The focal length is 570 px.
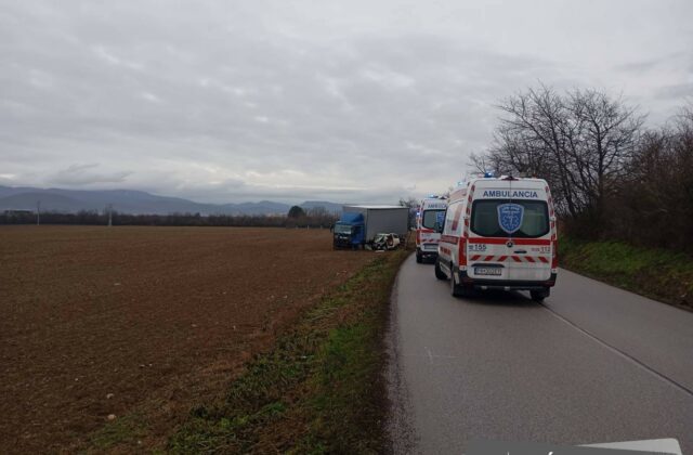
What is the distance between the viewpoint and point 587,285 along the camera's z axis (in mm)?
16281

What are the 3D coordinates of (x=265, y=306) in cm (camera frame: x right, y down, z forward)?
(-206, 200, 1457)

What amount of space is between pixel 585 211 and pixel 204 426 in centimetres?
2550

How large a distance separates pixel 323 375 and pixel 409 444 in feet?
6.99

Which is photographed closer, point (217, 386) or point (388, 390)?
point (388, 390)

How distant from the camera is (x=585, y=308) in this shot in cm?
1171

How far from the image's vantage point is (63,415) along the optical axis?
268 inches

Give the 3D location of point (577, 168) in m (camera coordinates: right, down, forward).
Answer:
(11.97, -3.06, 29.56)

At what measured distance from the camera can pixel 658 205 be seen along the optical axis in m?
17.6

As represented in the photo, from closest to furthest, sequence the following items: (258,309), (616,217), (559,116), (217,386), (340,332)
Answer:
(217,386) < (340,332) < (258,309) < (616,217) < (559,116)

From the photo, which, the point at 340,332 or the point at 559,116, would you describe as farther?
the point at 559,116

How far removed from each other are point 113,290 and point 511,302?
41.6 feet

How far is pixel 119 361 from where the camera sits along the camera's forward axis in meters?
9.30

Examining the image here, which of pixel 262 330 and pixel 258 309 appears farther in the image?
pixel 258 309

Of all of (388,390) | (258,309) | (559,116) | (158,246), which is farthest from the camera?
(158,246)

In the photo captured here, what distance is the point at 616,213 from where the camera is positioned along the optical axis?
21953 mm

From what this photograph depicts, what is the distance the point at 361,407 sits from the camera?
518cm

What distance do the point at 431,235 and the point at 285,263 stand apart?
8364 millimetres

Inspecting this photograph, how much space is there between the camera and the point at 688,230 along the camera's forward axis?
15.7 m

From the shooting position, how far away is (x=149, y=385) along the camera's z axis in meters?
8.04

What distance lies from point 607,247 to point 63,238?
53.5m

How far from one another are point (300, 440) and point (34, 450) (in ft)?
10.3

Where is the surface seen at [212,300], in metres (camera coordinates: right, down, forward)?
(-3.71, 2.03, 15.84)
